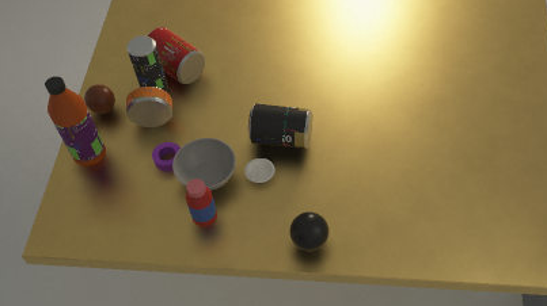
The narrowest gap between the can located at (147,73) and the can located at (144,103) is 1 inch.
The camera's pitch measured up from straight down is 37 deg.
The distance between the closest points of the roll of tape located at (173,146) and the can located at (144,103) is 2 inches.
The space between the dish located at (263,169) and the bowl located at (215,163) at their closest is 1 inch.
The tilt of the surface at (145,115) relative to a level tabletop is 90 deg.
